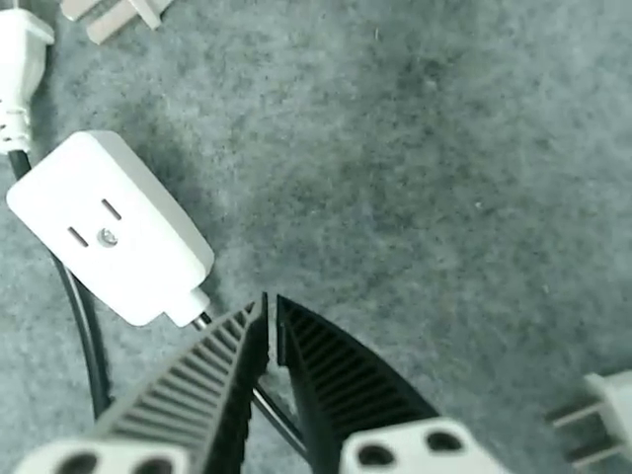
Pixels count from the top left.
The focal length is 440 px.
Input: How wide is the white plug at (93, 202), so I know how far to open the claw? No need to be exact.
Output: 32 mm
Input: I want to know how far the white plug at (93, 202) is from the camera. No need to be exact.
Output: 114 mm
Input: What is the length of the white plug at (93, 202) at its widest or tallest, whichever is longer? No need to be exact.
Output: 56 mm
